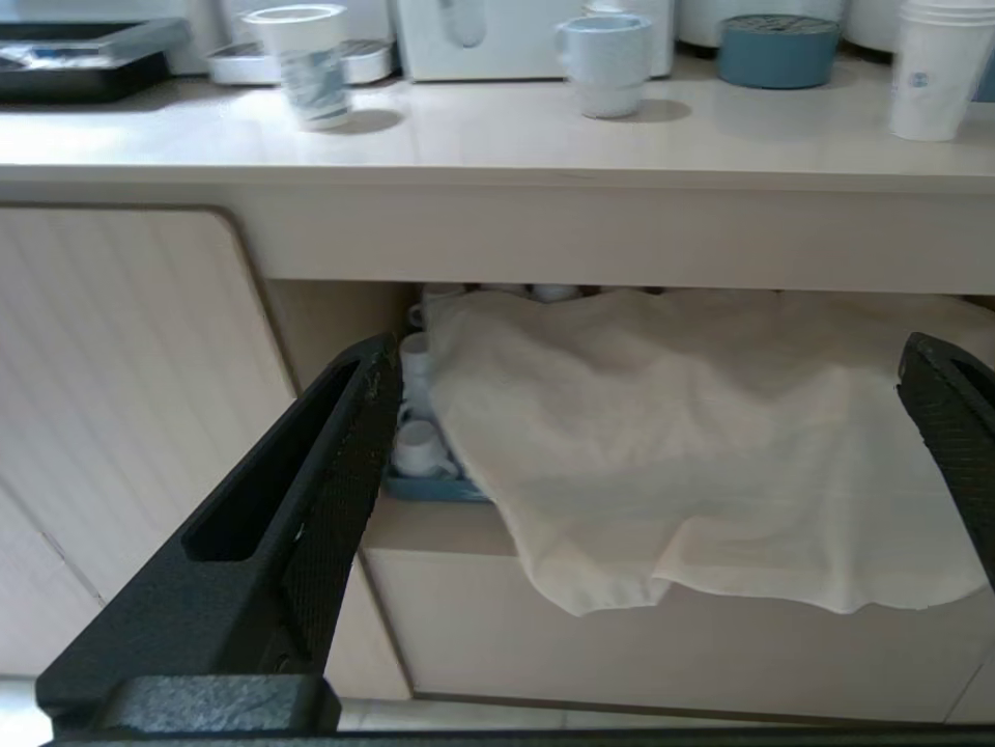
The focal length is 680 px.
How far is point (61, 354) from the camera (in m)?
0.66
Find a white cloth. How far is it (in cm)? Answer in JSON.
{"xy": [681, 432], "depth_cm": 80.1}
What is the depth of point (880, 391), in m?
0.76
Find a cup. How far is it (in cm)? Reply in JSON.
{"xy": [602, 39], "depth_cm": 56.9}
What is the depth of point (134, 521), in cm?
82.3
